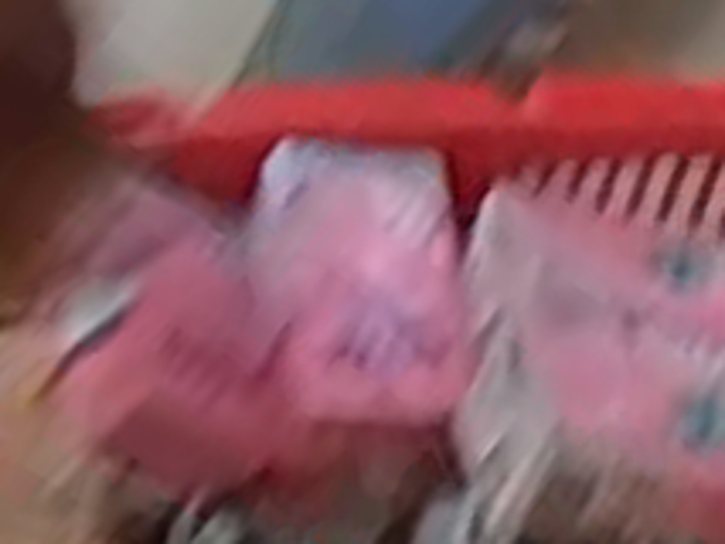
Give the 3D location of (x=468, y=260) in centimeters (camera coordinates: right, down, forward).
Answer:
(2.9, -0.3, 67.7)

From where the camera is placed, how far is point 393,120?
2.260ft

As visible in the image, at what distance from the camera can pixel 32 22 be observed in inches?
19.90

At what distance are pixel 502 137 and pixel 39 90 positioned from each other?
0.21 m

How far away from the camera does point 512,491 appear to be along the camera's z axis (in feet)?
2.05

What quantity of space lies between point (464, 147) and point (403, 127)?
0.069 feet

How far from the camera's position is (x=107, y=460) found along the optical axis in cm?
65.5

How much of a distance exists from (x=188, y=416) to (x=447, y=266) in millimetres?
82

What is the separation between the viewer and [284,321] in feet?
2.20

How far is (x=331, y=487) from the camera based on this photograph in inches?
26.70

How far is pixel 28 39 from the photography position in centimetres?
51.0

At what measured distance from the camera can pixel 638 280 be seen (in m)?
0.66

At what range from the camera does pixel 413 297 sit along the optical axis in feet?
2.21

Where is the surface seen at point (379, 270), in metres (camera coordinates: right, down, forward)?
(0.005, -0.001, 0.678)

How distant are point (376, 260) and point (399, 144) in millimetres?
37

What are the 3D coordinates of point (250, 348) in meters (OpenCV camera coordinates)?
(-0.030, 0.020, 0.669)
